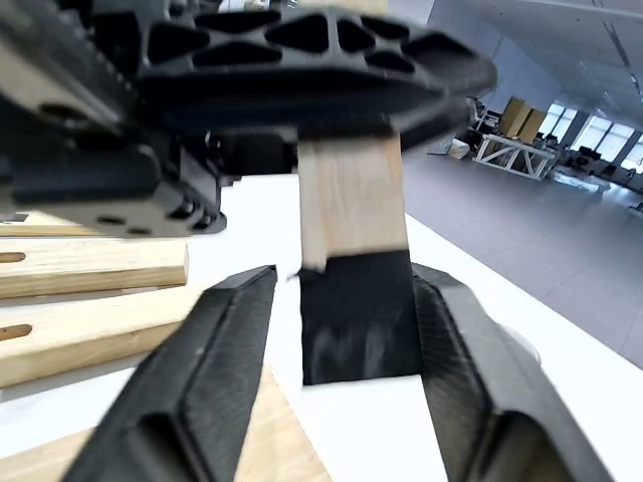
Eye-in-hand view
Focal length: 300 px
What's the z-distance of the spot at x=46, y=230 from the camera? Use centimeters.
Its depth is about 24.5cm.
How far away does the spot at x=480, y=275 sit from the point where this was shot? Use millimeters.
Estimated at 409mm.
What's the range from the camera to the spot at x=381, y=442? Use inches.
It's about 7.3in away.
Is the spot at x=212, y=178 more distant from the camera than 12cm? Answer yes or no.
No.
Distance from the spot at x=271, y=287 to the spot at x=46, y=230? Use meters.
It's about 0.260m.
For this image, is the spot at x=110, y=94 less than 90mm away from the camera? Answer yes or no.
Yes.
